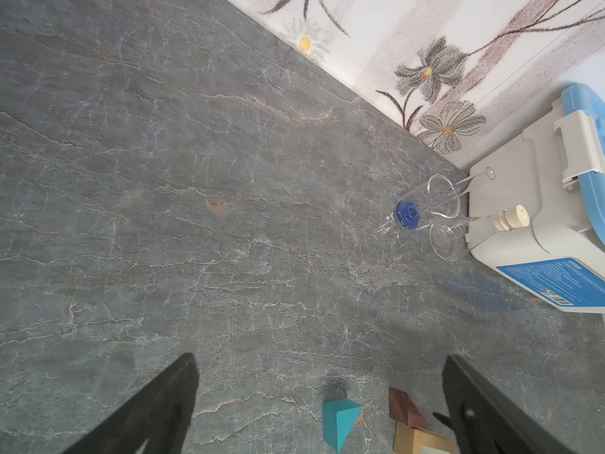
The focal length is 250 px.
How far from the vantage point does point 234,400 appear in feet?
0.750

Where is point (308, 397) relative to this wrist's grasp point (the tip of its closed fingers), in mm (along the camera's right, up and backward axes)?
(1, -108, -157)

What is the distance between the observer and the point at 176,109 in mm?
283

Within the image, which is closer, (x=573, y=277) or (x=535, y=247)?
(x=535, y=247)

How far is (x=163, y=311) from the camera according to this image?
0.227 m

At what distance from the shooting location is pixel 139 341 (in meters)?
0.216

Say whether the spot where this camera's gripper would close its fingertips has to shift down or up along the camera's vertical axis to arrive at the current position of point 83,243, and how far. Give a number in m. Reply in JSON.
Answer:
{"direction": "up", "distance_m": 0.037}

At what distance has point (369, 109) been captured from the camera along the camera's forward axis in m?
0.415

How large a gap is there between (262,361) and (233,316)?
0.162 feet

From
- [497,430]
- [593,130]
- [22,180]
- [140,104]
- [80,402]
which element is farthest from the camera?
[593,130]

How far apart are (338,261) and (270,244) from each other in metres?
0.087

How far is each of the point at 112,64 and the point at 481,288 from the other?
1.841 ft

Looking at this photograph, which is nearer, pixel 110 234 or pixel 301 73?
pixel 110 234

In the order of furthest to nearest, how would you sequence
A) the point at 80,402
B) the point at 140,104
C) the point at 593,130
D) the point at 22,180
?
the point at 593,130 → the point at 140,104 → the point at 22,180 → the point at 80,402

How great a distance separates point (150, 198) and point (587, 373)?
0.771 m

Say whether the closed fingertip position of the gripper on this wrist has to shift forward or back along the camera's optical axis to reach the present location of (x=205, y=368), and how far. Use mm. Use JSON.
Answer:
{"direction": "forward", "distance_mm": 132}

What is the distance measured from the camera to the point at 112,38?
0.278 m

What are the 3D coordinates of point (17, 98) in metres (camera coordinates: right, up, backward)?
(-0.242, 0.103, -0.231)

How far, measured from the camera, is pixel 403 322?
0.320 m

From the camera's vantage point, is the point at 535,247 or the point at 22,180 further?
the point at 535,247

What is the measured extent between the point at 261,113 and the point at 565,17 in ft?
1.304

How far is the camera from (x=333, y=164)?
0.350 meters

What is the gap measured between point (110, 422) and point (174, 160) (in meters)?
0.239

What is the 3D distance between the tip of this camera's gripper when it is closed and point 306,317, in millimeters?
183

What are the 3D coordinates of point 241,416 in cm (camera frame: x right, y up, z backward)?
(-5.2, -15.6, -22.7)

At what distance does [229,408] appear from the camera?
22.6 centimetres

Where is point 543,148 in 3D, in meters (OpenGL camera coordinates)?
(0.350, 0.107, -0.345)
